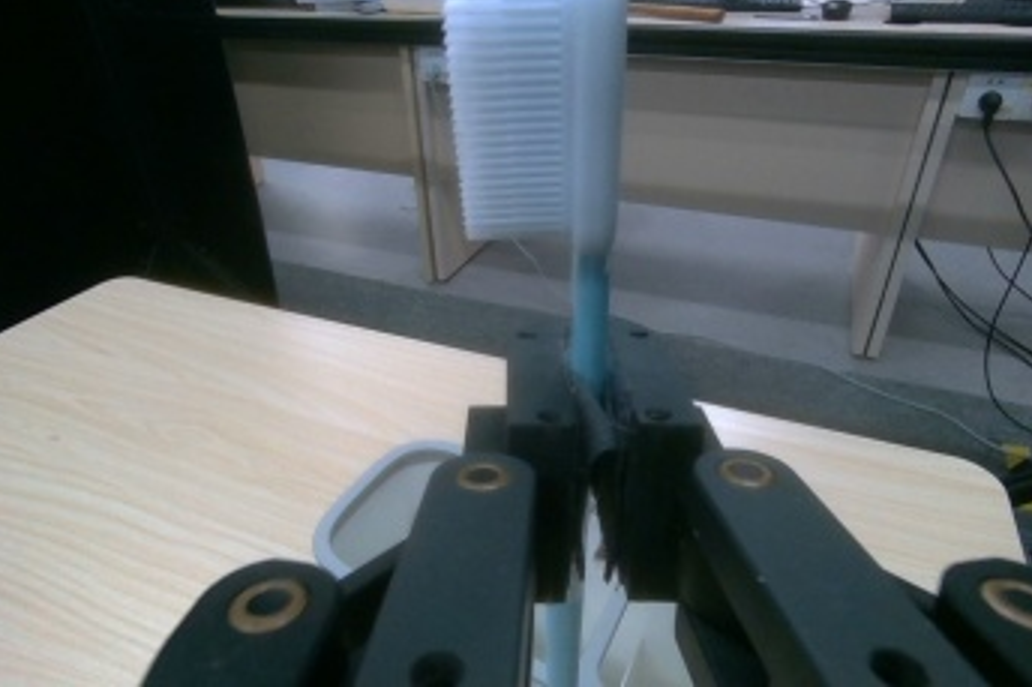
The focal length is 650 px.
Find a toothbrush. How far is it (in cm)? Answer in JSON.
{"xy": [535, 19], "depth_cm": 7.6}
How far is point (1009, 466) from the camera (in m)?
1.29
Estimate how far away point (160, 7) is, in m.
1.19
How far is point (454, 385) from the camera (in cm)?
50.1
